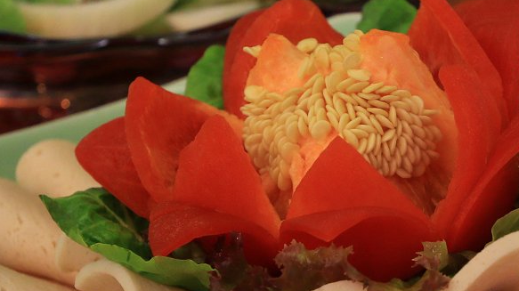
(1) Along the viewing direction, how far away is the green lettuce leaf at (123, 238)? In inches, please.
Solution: about 15.5 in
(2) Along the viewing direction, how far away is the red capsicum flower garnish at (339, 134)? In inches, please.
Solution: about 14.5 in
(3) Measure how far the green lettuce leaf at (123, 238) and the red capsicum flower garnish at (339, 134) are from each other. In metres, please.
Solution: about 0.066 m
